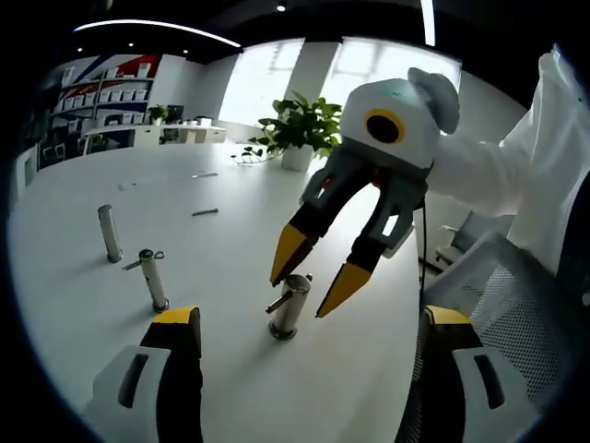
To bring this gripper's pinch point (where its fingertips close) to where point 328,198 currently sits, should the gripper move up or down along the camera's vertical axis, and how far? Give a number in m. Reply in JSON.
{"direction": "up", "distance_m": 0.079}

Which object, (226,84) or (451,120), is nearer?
(451,120)

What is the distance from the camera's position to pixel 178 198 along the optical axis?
0.322 metres

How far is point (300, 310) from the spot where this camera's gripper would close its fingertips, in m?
0.033

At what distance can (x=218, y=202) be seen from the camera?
0.359 meters

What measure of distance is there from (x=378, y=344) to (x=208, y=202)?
0.367 m

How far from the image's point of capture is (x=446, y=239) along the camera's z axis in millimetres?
1950

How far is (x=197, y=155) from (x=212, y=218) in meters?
0.537

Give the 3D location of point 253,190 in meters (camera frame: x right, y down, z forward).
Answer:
(-0.137, -0.088, 0.475)

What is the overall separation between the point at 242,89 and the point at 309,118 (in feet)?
11.361

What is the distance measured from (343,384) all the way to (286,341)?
6.6 cm

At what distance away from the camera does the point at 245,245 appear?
0.269 meters

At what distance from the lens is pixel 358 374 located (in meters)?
0.137

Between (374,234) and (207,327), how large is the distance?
0.527 ft

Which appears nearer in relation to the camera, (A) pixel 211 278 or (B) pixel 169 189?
(A) pixel 211 278

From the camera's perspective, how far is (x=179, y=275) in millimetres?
178

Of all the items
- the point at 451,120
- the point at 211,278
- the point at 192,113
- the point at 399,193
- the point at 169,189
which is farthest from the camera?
the point at 192,113

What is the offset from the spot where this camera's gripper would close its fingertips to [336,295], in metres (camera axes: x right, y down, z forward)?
(0.017, -0.009, 0.015)

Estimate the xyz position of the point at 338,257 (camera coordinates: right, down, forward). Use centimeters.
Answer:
(5.1, 5.3, 31.2)

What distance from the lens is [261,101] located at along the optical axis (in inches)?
115.62

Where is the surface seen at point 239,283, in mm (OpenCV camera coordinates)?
(-76, 65, 202)

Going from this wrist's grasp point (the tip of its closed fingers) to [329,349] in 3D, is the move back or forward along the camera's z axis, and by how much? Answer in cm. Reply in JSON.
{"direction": "forward", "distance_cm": 4.2}

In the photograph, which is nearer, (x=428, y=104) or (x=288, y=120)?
(x=428, y=104)

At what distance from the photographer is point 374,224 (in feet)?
0.446

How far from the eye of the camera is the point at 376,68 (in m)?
1.874

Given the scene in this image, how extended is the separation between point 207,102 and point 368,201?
4766mm

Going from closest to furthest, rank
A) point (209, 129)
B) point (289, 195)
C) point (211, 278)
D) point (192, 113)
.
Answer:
point (211, 278), point (289, 195), point (209, 129), point (192, 113)
